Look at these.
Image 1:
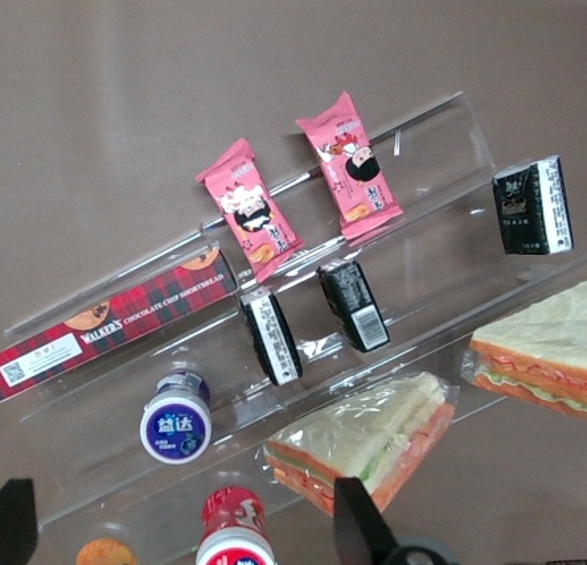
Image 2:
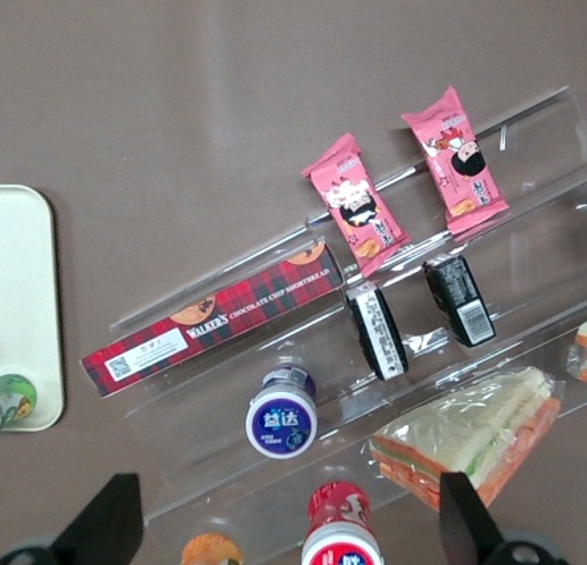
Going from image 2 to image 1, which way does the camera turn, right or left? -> right
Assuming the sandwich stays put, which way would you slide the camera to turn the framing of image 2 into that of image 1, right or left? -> right
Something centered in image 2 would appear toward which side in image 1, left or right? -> left
